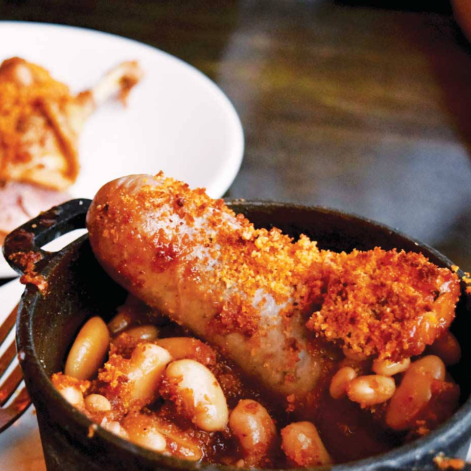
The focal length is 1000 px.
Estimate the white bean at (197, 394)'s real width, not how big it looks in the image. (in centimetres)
1.3 cm
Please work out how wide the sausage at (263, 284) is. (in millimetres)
41 mm
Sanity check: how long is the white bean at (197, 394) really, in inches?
0.9 in
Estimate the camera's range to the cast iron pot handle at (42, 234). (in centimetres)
31.4 cm
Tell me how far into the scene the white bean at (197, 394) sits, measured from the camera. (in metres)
0.283 m
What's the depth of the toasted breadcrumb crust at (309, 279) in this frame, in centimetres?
29.5 cm
